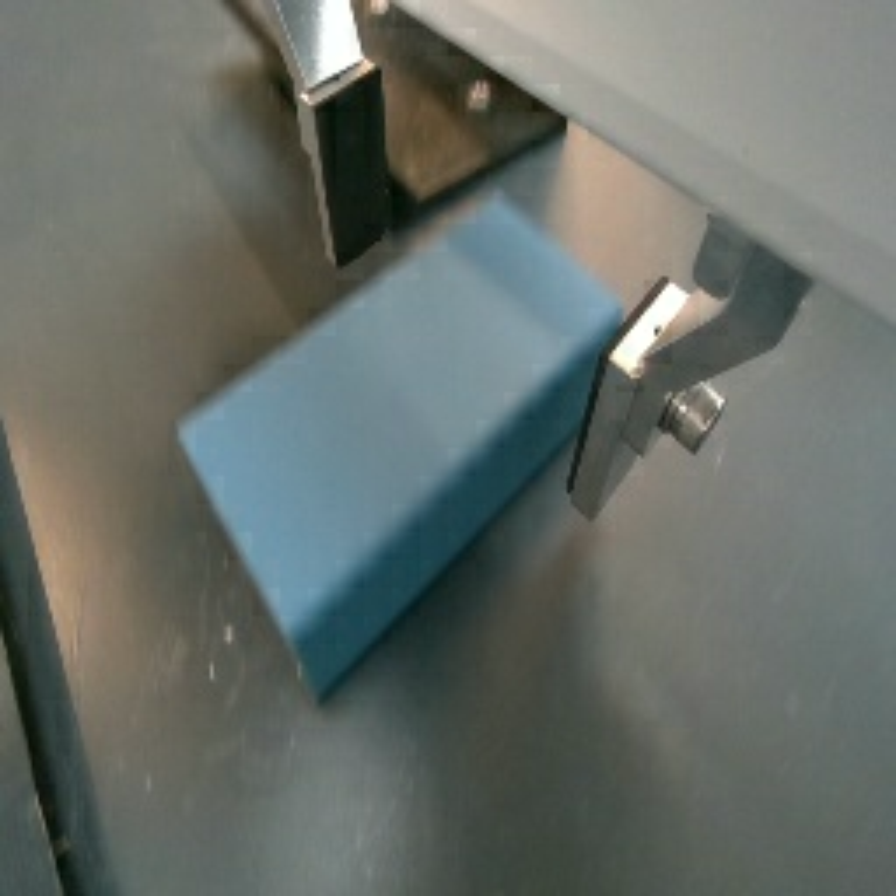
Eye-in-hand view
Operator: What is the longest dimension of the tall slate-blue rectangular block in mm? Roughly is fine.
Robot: 98 mm
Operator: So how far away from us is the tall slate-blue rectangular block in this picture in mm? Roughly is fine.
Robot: 117 mm
